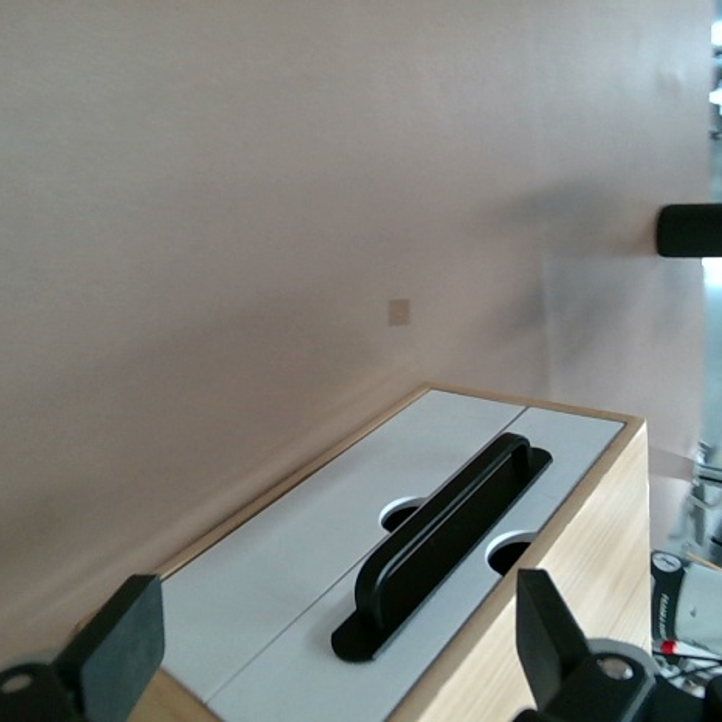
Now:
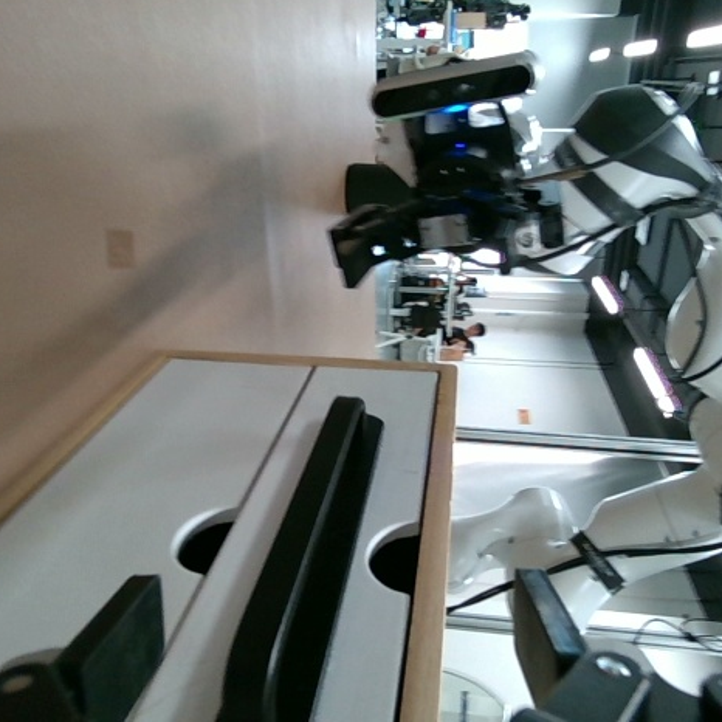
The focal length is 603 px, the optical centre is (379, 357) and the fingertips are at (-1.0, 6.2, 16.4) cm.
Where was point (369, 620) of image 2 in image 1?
[467, 583]
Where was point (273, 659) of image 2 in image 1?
[381, 577]
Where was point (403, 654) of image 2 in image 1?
[476, 607]
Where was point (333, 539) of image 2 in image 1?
[466, 530]
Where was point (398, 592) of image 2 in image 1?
[496, 573]
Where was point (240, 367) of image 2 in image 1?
[475, 401]
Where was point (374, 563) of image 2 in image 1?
[494, 553]
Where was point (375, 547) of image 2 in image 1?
[500, 543]
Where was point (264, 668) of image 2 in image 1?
[374, 580]
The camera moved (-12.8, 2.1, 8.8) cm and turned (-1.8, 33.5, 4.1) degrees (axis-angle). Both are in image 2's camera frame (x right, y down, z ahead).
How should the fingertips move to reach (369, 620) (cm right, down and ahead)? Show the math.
In image 1: (467, 583)
Lens distortion: small
With the camera's turn undone = (467, 583) rotated by (1.8, -33.5, -4.1) degrees = (114, 585)
Disparity in x = 114 − 369 = -255 px
Pixels from centre = 114 − 379 = -265 px
Depth = (focal length × move right − pixels from centre × move ahead) / disparity = (603 × (-12.8) − (-265) × 8.8) / (-255) = (-7718.4 − (-2332)) / (-255) = -5386.4 / (-255) = 21.1 cm
Right of the camera = (x − centre x) × depth / focal length = (369 − 379) × 21.1 / 603 = -0.3 cm
Down from the camera = (y − centre y) × depth / focal length = (620 − 357) × 21.1 / 603 = 9.2 cm
From the fingertips = (right, down, depth) − fingertips = (-0.3, 9.2, 21.1) − (-1.0, 6.2, 16.4) = (0.7, 3.0, 4.7) cm
Between the fingers? no
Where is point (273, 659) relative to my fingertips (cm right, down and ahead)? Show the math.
In image 1: (381, 577)
Lens distortion: small
With the camera's turn undone = (381, 577) rotated by (1.8, -33.5, -4.1) degrees = (6, 607)
Disparity in x = 6 − 273 = -267 px
Pixels from centre = 6 − 379 = -373 px
Depth = (focal length × move right − pixels from centre × move ahead) / disparity = (603 × (-12.8) − (-373) × 8.8) / (-267) = (-7718.4 − (-3282.4)) / (-267) = -4436 / (-267) = 16.6 cm
Right of the camera = (x − centre x) × depth / focal length = (273 − 379) × 16.6 / 603 = -2.9 cm
Down from the camera = (y − centre y) × depth / focal length = (659 − 357) × 16.6 / 603 = 8.3 cm
From the fingertips = (right, down, depth) − fingertips = (-2.9, 8.3, 16.6) − (-1.0, 6.2, 16.4) = (-1.9, 2.1, 0.2) cm
Between the fingers? no
